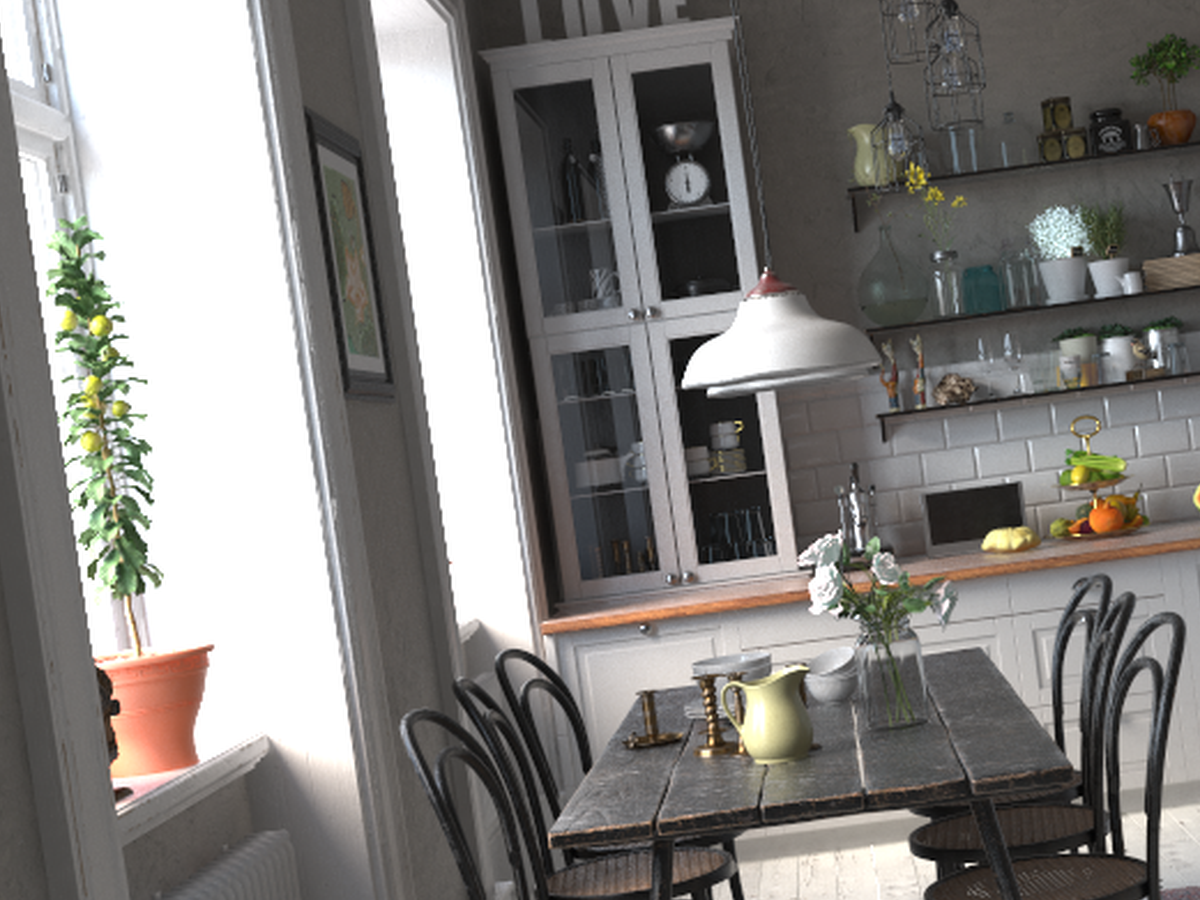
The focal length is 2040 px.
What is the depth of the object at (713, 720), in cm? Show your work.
Edge pixels: (709, 671), (710, 757)
True span ≈ 17.2 cm
Span in pixels = √((710 − 709)² + (757 − 671)²) = 86 px
Depth = focal length × true span / span in pixels = 2040 × 17.2 / 86 = 408.0 cm
